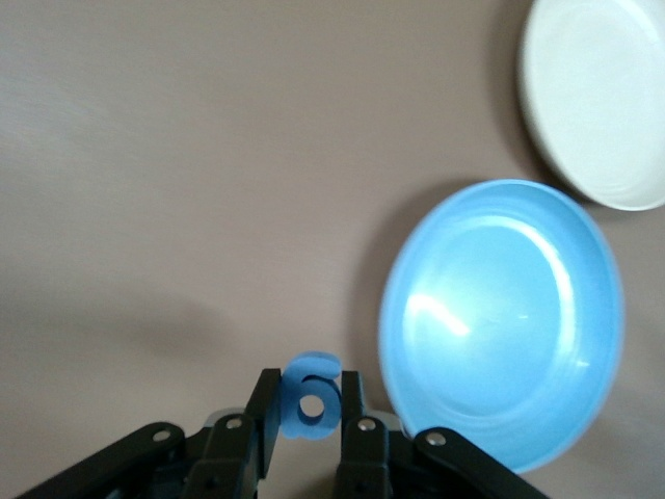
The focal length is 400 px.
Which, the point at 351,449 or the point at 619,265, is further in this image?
the point at 619,265

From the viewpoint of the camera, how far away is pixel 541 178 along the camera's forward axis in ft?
0.990

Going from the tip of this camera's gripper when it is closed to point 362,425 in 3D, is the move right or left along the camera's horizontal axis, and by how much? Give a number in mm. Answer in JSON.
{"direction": "right", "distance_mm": 18}

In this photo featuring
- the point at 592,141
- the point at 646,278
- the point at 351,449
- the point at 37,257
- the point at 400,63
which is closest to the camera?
the point at 351,449

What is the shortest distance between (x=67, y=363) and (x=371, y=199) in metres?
0.193

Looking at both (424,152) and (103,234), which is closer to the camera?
(103,234)

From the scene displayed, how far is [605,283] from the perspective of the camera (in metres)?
0.299

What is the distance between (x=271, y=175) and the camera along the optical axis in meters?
0.238

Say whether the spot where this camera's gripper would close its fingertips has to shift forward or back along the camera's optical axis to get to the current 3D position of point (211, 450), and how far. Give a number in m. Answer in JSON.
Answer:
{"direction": "back", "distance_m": 0.057}

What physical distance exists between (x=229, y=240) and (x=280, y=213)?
3.4 cm

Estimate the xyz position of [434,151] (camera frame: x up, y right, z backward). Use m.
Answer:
(0.070, 0.067, -0.273)

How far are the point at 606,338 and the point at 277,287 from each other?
0.249m

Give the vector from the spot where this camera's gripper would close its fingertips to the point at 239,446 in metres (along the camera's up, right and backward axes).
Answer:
(0.009, -0.016, 0.054)

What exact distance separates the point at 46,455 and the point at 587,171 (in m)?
0.393

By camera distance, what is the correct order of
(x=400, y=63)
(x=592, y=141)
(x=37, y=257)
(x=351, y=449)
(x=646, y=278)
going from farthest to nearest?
(x=646, y=278)
(x=592, y=141)
(x=400, y=63)
(x=37, y=257)
(x=351, y=449)

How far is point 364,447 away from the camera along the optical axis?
10.9cm

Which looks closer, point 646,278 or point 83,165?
point 83,165

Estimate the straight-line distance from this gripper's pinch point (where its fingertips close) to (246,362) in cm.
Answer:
8.2

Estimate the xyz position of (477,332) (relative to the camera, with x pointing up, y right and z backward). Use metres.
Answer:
(-0.054, 0.098, -0.278)

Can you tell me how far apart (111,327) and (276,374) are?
0.369 feet

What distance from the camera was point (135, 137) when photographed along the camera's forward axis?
0.706 feet

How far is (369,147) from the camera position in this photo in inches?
10.13

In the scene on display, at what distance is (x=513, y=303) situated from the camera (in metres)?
0.287

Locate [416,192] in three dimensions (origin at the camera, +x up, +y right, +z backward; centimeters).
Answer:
(4.1, 5.3, -26.8)

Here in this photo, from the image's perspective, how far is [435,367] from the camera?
0.878 ft

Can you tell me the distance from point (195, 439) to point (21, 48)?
0.210 m

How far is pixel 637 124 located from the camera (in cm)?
32.8
